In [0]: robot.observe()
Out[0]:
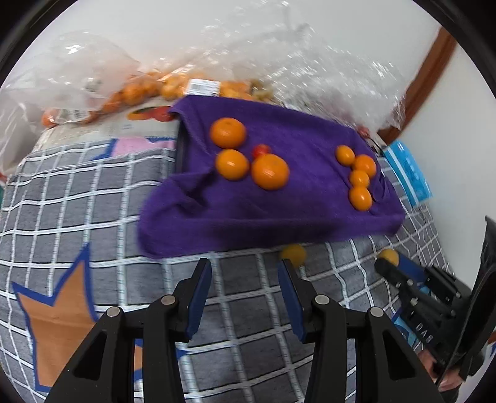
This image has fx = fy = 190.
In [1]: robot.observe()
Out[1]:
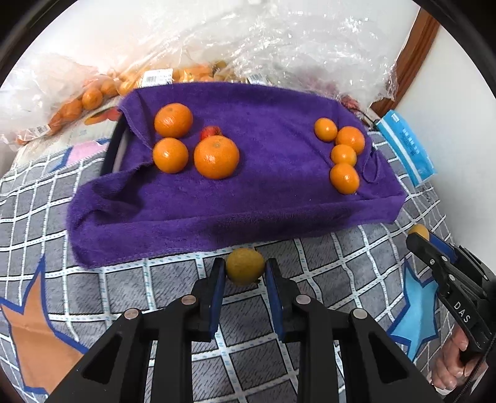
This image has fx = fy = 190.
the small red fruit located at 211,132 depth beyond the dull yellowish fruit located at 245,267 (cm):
6.0
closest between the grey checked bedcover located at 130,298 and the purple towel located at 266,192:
grey checked bedcover
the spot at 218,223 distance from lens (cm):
11.8
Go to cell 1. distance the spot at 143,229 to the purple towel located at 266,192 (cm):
11.2
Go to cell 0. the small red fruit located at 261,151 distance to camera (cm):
21.1
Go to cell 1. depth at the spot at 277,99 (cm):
23.9
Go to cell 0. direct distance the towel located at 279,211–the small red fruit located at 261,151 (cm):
7.2
